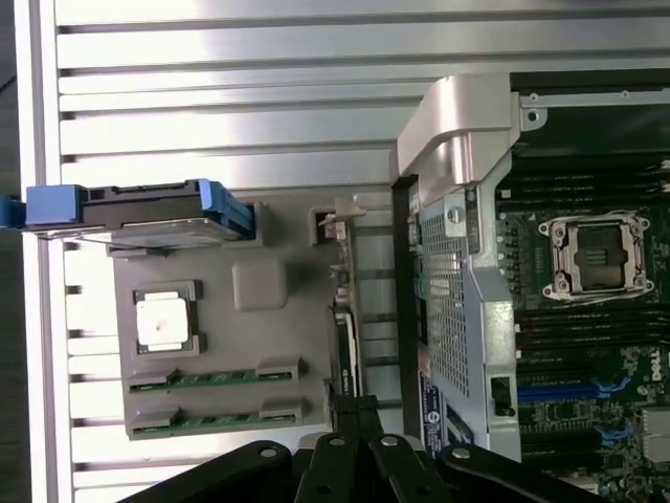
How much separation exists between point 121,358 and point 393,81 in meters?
0.35

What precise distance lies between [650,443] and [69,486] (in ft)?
1.69

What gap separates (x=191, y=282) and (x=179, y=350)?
59mm

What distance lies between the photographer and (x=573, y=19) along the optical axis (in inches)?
15.31

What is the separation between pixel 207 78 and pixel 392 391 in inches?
13.19

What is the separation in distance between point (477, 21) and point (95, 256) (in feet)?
1.37

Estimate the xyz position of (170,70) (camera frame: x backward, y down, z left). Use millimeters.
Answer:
(-380, -172, 152)

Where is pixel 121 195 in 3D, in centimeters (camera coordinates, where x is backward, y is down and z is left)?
(-22.1, -3.3, 11.5)

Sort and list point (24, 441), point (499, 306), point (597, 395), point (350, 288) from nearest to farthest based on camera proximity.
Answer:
point (499, 306)
point (350, 288)
point (597, 395)
point (24, 441)

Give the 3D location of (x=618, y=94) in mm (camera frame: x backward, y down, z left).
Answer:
(-218, -86, -152)

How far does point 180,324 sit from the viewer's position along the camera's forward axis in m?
0.35

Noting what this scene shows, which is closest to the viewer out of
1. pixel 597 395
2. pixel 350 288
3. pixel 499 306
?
pixel 499 306

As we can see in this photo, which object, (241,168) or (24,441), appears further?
(24,441)

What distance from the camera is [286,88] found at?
1.251 ft

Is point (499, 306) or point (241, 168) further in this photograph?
point (241, 168)

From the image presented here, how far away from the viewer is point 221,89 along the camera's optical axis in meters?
0.38

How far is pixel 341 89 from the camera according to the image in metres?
0.38

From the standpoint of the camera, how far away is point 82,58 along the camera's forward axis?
377 millimetres

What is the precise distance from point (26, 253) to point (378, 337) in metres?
0.33

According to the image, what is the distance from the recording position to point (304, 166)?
1.245 ft

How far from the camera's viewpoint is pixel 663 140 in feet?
1.04

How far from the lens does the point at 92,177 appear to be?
0.37m

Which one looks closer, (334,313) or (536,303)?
(334,313)
